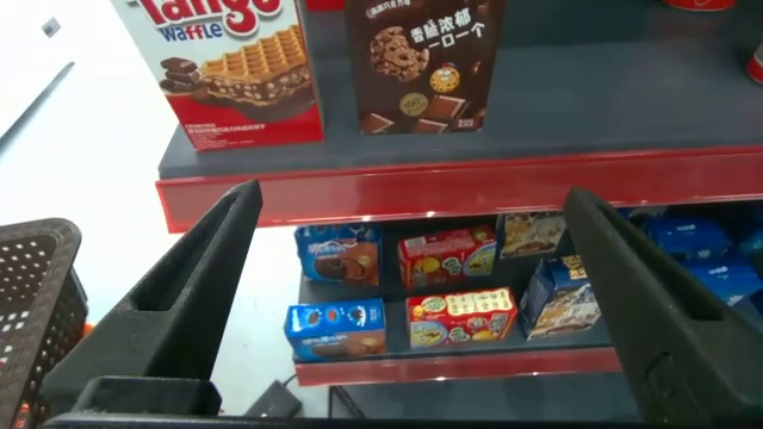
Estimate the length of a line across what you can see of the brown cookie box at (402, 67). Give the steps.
True size: about 8.7 cm
Edges: (353, 67), (492, 67)
Size in the image = 492 - 353 = 139 px
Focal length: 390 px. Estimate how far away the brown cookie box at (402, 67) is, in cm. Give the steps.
Distance from the camera = focal length * true size / size in the image = 390 * 8.7 / 139 = 24.4 cm
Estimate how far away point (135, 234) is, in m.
1.370
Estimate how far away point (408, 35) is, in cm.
22.0
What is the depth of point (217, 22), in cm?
20.8
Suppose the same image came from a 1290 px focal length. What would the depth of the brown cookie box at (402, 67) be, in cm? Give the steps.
Distance from the camera = focal length * true size / size in the image = 1290 * 8.7 / 139 = 80.7 cm
